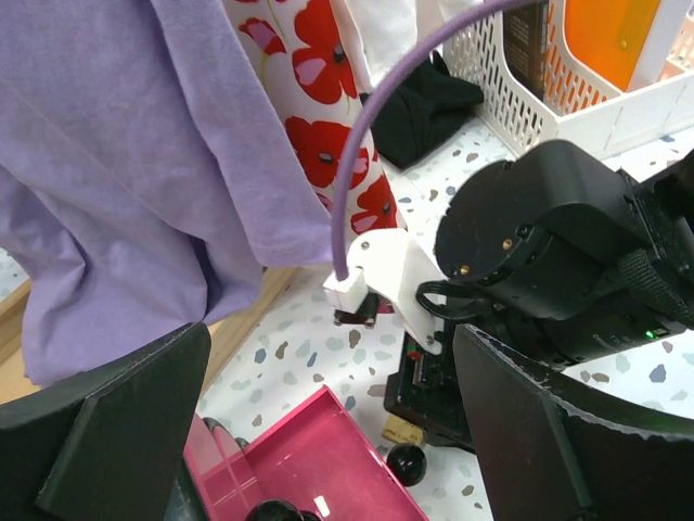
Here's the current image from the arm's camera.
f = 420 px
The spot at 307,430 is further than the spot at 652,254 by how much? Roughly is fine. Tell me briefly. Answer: 0.20m more distance.
